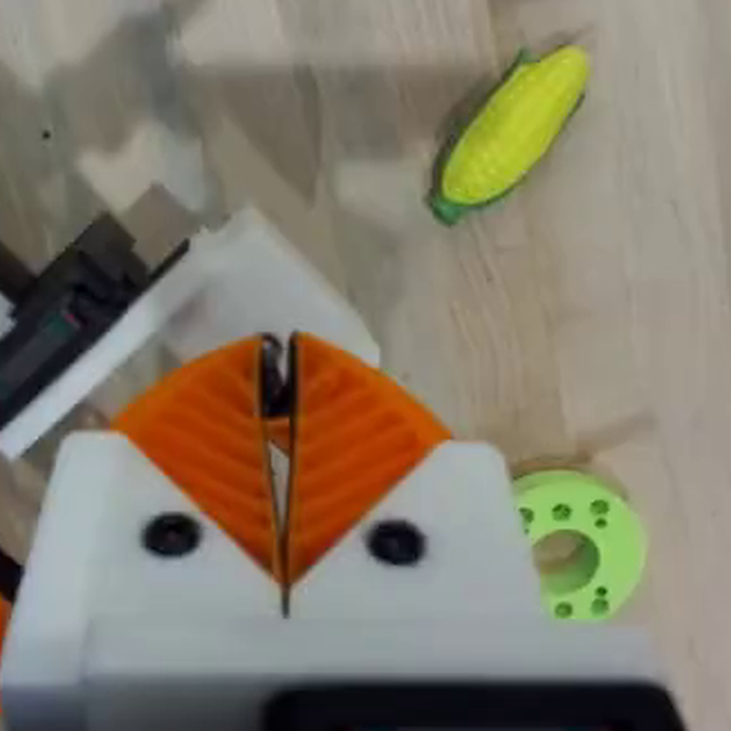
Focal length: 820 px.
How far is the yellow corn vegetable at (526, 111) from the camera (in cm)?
34.9
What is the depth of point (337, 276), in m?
0.399
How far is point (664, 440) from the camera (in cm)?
42.9
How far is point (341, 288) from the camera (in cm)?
40.0
